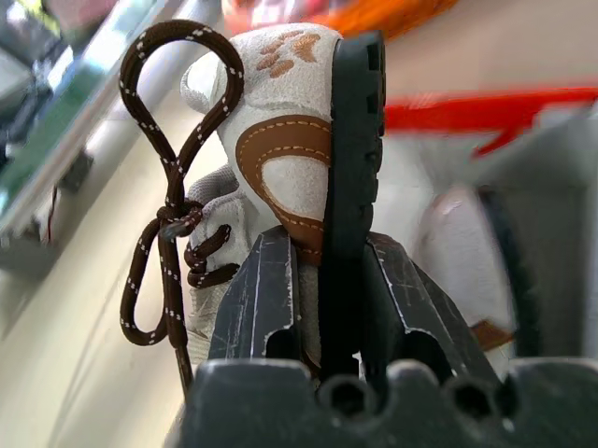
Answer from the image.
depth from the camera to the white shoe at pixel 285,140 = 3.2 in
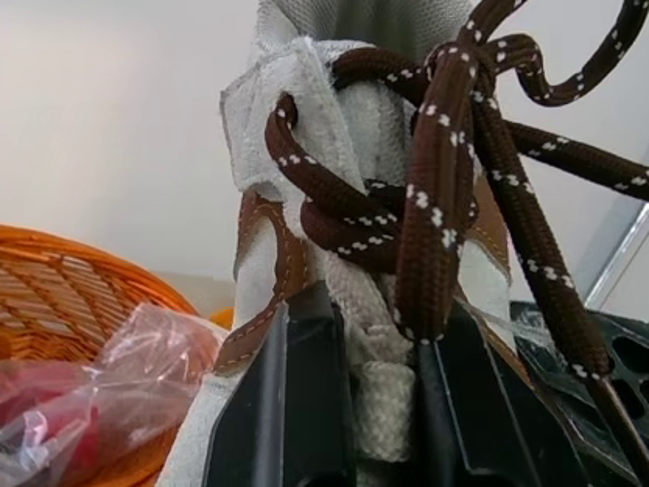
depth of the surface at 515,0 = 3.6 in
